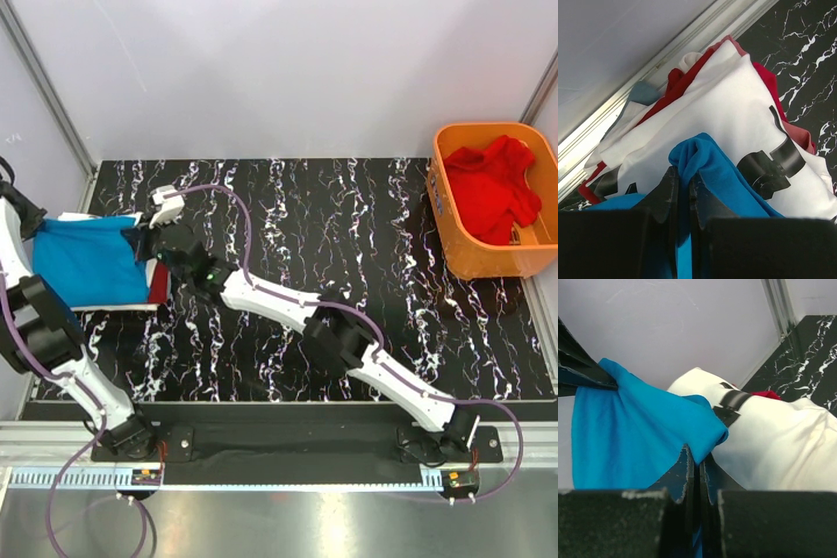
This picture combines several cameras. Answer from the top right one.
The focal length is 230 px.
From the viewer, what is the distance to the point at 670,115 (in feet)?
0.74

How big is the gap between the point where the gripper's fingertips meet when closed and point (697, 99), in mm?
89

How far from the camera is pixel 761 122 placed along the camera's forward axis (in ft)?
0.81

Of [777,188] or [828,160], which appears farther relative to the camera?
[828,160]

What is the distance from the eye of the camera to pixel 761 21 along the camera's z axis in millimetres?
332

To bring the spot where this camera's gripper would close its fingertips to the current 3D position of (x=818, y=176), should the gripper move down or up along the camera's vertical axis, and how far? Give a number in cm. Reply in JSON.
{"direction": "down", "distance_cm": 2.3}

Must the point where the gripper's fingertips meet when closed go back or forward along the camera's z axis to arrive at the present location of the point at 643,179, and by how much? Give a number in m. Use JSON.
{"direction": "forward", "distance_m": 0.086}

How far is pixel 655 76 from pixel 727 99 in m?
0.17

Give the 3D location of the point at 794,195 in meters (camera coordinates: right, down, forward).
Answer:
(0.110, 0.064, 0.262)

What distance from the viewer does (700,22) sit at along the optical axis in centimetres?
35.0

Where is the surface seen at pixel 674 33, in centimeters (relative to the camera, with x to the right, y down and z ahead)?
(-3.3, -15.7, 33.3)

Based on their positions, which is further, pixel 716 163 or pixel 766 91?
pixel 766 91

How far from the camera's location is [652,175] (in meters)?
0.23

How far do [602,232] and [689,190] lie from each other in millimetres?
70

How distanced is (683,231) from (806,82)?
0.35m

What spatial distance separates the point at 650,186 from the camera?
237mm

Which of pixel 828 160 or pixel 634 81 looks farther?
pixel 828 160

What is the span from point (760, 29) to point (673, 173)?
0.30 metres

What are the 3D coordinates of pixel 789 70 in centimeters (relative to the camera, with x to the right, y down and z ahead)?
(14.4, -10.9, 35.9)

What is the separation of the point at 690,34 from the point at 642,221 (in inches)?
14.30

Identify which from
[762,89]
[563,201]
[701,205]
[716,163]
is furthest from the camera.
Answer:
[563,201]

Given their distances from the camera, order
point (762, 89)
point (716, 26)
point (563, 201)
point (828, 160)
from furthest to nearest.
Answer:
point (828, 160) → point (716, 26) → point (563, 201) → point (762, 89)

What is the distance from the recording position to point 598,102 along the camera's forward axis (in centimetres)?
32.4

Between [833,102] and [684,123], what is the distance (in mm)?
301

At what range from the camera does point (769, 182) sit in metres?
0.26

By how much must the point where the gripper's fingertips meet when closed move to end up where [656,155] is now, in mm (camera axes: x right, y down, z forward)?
(-34, -4, 80)

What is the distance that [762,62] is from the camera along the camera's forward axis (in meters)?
0.35
